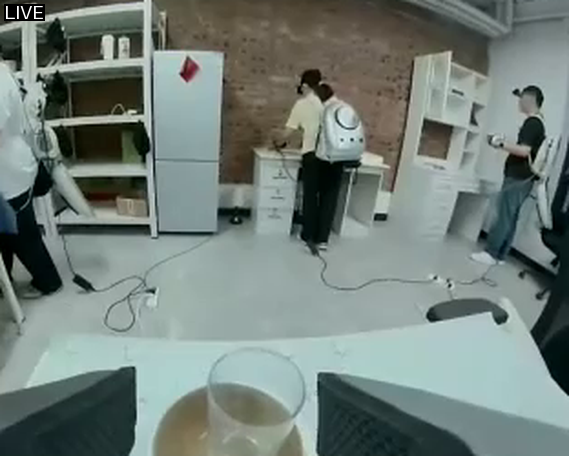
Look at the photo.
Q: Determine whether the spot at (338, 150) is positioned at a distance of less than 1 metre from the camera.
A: no
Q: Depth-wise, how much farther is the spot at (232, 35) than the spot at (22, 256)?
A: around 1.18 metres
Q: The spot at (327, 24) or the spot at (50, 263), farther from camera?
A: the spot at (327, 24)
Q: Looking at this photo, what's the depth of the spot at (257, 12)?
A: around 2.24 metres
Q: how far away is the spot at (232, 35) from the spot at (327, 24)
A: around 0.94 metres
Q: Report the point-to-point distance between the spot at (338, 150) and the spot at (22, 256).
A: around 2.12 metres
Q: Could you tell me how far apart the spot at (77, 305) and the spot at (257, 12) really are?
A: around 2.85 metres
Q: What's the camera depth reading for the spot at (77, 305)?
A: around 1.25 metres
